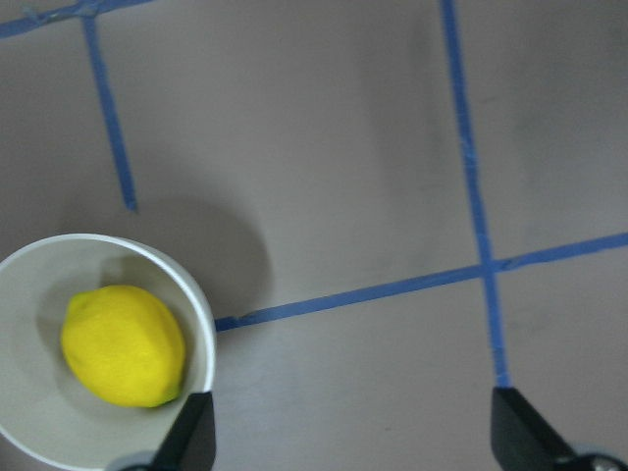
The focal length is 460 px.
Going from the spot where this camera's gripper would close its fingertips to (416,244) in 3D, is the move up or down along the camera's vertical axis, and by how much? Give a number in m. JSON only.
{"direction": "up", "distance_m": 0.051}

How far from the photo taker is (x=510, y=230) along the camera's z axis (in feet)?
1.090

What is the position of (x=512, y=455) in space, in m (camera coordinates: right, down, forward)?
(0.056, 0.063, 0.129)

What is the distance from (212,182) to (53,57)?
0.139 meters

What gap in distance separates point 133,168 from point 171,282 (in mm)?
87

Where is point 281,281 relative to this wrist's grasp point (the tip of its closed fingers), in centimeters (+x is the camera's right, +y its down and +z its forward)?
(-3.8, -2.4, 17.8)

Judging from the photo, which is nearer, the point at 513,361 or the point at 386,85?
the point at 386,85

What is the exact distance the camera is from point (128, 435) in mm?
315

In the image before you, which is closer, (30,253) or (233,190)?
(30,253)

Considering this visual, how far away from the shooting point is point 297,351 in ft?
1.131

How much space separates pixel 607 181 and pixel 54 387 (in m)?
0.418

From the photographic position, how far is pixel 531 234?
13.08 inches

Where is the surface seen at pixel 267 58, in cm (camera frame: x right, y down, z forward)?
(-3.4, -12.3, 31.7)

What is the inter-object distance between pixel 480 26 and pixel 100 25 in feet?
0.859

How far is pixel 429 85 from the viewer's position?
319 millimetres

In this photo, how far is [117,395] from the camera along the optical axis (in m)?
0.306

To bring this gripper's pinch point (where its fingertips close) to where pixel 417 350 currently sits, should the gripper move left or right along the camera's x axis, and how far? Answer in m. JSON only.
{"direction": "right", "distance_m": 0.065}

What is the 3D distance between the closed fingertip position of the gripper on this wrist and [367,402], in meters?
0.205

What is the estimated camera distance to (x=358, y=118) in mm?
322

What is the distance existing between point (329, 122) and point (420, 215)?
0.094 metres

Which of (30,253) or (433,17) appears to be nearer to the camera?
(30,253)

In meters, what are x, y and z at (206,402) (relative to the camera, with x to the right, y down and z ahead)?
(-0.033, 0.050, 0.138)

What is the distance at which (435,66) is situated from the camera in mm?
317

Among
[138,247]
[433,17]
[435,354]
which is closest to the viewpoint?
[138,247]

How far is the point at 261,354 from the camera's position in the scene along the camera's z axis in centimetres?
34.5

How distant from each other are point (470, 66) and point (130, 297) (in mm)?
281

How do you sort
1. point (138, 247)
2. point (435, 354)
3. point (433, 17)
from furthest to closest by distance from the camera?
point (435, 354)
point (433, 17)
point (138, 247)
